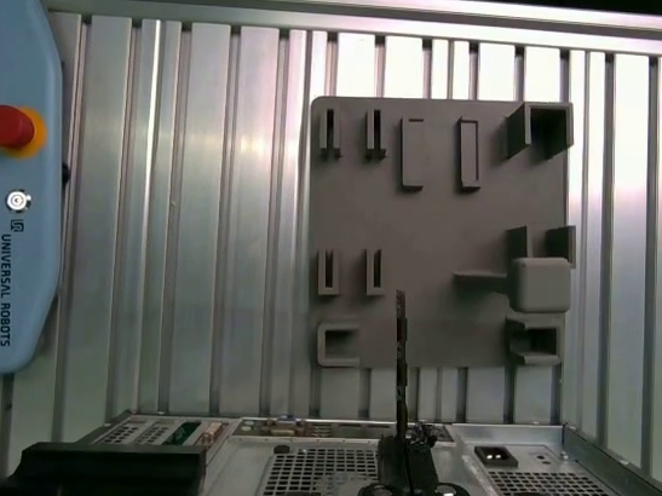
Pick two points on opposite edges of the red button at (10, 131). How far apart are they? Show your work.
True size ≈ 2.8 cm
Opposite edges: (10, 107), (10, 148)
Size in pixels = 148 - 107 = 41 px
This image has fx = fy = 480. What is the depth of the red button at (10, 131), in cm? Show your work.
Distance from the camera = focal length · true size / size in pixels = 480 · 2.8 / 41 = 32.8 cm
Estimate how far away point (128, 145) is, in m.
0.378
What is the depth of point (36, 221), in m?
0.338
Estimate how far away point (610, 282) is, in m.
0.399
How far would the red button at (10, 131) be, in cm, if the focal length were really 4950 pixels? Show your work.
Distance from the camera = focal length · true size / size in pixels = 4950 · 2.8 / 41 = 338.0 cm
